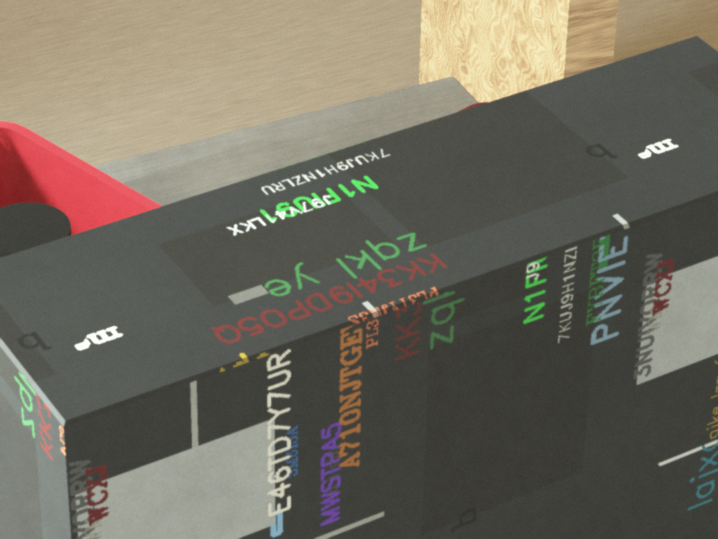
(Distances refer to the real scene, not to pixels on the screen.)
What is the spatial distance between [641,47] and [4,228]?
6.779ft

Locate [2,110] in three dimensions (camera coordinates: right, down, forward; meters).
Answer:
(-0.379, -0.168, 2.741)

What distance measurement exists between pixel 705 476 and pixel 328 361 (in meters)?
0.133

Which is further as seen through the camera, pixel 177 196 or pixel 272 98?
pixel 272 98

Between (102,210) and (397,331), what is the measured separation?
1.638 ft

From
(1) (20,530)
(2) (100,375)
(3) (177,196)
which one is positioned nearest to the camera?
(2) (100,375)

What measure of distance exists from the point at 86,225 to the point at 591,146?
481 mm

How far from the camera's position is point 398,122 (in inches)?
45.52

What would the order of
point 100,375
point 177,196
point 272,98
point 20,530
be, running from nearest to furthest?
1. point 100,375
2. point 20,530
3. point 177,196
4. point 272,98

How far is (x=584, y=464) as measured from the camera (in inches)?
23.76

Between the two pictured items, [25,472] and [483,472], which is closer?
[25,472]

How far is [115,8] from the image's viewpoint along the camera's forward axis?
291.5cm

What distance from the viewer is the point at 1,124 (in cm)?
105.4

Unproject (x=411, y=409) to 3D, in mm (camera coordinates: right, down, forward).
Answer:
(11, 30, 561)

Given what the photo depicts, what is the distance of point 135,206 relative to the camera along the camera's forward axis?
3.326 feet

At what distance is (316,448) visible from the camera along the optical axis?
552mm

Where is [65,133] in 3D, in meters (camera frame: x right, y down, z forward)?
(-0.309, -0.143, 2.708)

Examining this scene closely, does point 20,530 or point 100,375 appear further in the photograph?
point 20,530

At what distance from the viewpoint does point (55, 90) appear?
2.775 m

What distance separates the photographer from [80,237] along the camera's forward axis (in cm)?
56.0

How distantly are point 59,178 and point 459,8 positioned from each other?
1536 mm

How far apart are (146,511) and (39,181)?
535 millimetres

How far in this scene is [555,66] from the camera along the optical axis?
2.389 m
